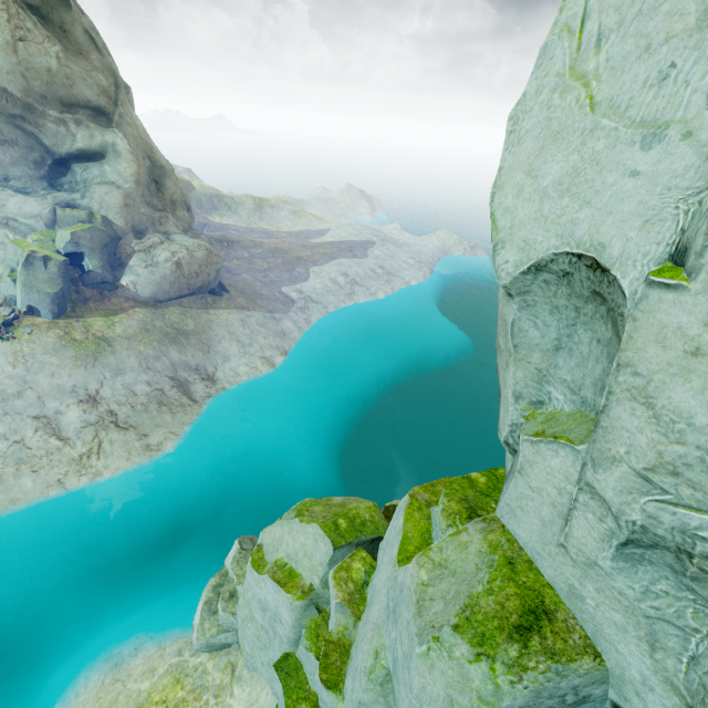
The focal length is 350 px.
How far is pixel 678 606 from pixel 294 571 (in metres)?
9.90

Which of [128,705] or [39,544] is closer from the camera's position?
[128,705]

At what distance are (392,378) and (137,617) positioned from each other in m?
27.4

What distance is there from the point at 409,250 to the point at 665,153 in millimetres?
60076

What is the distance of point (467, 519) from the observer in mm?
5199

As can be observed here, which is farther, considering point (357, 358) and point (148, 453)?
point (357, 358)

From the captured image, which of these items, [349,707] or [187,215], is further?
[187,215]

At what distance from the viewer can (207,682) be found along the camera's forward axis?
1305 cm

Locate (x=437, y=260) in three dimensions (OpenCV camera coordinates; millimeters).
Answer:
(14606, -16347, 61906)

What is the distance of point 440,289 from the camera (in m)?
59.8

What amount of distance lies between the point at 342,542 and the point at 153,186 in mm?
34883

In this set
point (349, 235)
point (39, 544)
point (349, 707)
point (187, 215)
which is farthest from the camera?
point (349, 235)

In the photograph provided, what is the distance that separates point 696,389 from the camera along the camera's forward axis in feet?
5.99

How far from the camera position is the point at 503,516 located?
4.15 meters

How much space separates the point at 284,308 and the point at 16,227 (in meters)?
21.7

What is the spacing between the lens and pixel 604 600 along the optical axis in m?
2.97

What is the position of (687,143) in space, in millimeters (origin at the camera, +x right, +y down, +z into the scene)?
(1894, -1196, 2010)

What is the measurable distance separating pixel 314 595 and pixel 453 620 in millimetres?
7603

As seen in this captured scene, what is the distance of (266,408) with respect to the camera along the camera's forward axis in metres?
28.0

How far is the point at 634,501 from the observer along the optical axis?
7.53ft

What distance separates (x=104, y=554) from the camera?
66.1ft

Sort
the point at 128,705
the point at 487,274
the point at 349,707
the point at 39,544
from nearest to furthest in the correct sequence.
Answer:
the point at 349,707 < the point at 128,705 < the point at 39,544 < the point at 487,274

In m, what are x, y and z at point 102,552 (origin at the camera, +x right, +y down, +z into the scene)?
(-14.33, 11.31, 20.16)
